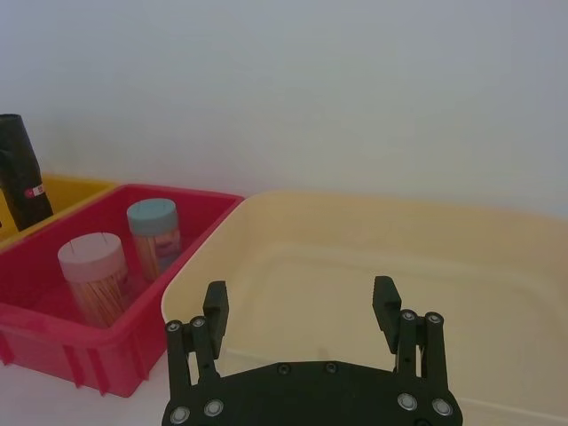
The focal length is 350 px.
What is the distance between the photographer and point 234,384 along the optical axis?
10.6 cm

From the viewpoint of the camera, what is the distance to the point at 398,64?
0.339 meters

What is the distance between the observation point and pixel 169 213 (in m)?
0.354

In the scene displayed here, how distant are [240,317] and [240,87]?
252 millimetres

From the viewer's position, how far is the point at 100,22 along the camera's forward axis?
407 mm

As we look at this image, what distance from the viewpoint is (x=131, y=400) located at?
265 mm

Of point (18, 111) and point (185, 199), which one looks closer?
point (185, 199)

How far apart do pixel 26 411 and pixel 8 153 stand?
280mm

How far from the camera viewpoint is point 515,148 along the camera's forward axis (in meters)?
0.341

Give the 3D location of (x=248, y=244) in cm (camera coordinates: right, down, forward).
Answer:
(-4.3, 3.7, 40.6)

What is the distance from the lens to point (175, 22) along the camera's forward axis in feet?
1.258

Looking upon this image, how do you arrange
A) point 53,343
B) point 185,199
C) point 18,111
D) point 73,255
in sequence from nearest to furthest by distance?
point 53,343 → point 73,255 → point 185,199 → point 18,111

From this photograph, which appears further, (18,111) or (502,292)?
(18,111)

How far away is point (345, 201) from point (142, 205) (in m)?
0.222

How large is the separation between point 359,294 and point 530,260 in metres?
0.184

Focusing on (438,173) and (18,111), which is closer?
(438,173)

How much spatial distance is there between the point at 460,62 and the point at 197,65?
0.277 m

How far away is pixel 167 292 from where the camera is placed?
0.244 m

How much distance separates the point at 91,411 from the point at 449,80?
417 millimetres

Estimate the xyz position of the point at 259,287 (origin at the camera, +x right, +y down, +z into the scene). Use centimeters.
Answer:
(-2.8, 8.0, 37.4)

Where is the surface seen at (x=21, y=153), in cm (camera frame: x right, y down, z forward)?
(-30.6, -7.0, 40.0)

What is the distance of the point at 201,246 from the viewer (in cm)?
30.4

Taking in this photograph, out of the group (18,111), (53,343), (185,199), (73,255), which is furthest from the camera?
(18,111)
